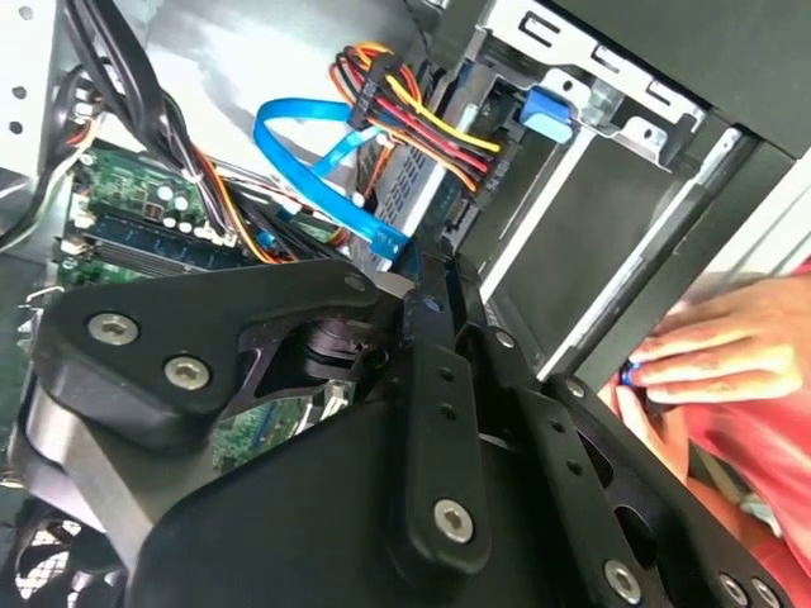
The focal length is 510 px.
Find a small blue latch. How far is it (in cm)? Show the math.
Location: (545, 114)
Edge pixels: (524, 105), (572, 128)
Size in the image = √((572 − 524)² + (128 − 105)²) = 53 px
True size ≈ 1.7 cm
Depth = focal length × true size / size in the image = 510 × 1.7 / 53 = 16.4 cm
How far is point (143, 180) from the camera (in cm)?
29.1
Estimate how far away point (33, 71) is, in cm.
13.0
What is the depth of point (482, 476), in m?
0.071
